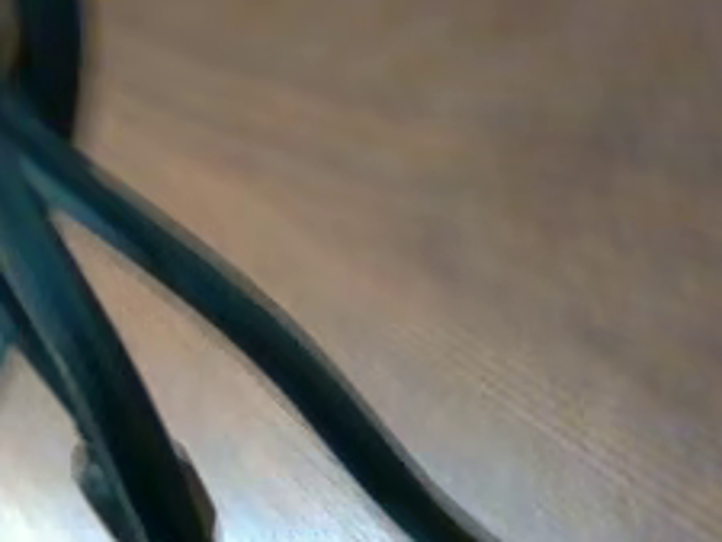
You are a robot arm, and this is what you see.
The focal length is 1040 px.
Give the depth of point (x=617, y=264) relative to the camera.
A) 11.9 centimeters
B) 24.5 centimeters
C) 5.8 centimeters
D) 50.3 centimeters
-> B
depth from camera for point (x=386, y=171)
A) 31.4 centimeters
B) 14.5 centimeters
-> A
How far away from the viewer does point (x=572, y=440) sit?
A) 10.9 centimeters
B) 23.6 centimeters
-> B
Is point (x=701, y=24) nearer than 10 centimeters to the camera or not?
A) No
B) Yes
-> A
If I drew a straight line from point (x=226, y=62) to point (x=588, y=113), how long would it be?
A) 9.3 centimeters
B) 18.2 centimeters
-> B
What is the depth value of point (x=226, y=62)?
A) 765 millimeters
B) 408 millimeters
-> B
